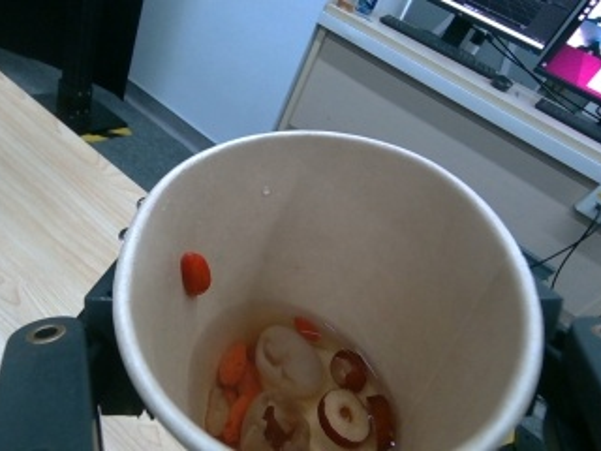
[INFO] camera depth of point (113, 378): 71 mm.
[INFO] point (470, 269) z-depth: 89 mm.
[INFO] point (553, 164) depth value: 1159 mm.
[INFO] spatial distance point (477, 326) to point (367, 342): 50 mm.
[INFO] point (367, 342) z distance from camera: 129 mm.
